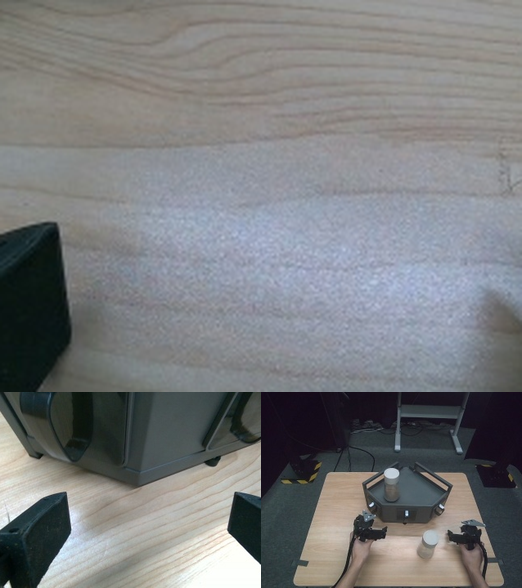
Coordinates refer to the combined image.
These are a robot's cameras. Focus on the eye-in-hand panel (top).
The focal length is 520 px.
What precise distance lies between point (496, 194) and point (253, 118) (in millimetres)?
66

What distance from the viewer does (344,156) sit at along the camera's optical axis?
0.449 ft

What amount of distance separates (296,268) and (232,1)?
0.09m

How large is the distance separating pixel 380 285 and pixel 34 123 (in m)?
0.10

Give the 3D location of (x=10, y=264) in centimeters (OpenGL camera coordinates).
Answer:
(-3.6, -1.0, -7.4)

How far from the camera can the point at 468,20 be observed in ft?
0.51

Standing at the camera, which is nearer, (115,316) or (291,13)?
(115,316)

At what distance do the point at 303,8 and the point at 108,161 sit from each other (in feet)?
0.25

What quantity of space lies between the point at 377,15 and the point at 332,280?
84 millimetres

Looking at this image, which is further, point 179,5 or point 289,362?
point 179,5

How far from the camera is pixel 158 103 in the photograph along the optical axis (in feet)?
0.47

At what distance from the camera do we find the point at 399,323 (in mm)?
118

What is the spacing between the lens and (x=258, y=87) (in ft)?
0.48

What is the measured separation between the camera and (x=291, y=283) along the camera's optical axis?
4.82 inches

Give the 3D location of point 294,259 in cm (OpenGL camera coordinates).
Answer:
(0.8, -1.5, -12.5)

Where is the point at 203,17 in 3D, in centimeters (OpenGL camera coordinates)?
(-1.7, 5.4, -15.8)

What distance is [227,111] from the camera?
0.14 meters

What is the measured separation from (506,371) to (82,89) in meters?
0.13

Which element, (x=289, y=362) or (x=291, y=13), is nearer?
(x=289, y=362)

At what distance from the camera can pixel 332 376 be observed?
0.11 m

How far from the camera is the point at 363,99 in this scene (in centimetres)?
14.4
